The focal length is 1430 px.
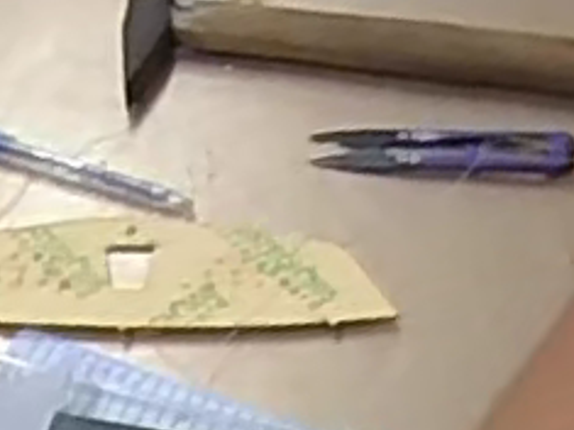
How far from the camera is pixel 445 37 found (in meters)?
0.595

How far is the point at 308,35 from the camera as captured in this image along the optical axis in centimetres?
59.9

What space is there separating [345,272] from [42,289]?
113 mm

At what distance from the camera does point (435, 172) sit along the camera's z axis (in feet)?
1.872

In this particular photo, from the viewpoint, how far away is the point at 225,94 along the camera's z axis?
1.945 ft

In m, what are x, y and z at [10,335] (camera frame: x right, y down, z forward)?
(-0.100, 0.044, 0.512)

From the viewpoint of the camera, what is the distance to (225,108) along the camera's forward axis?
0.589m

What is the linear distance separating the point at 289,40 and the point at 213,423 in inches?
7.06

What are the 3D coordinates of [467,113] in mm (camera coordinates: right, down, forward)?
(72, -41, 589)

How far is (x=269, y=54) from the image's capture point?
0.600 metres

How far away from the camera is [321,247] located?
0.543 meters

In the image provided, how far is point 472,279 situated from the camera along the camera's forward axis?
0.539 meters

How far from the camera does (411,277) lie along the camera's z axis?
537mm

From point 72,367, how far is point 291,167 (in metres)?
0.125

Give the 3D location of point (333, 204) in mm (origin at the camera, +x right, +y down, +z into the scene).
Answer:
(18, -4, 561)

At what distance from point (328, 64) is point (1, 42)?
143mm

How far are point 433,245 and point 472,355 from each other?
50 mm

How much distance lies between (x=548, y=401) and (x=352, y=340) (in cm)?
17.3
